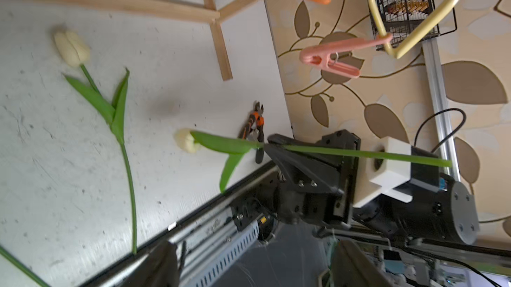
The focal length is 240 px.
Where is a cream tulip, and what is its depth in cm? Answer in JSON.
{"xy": [74, 50], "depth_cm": 33.2}
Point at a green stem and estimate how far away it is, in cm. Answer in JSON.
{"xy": [123, 148], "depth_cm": 37.5}
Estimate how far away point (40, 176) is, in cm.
29.8
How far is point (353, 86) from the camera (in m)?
0.741
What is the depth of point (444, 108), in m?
0.595
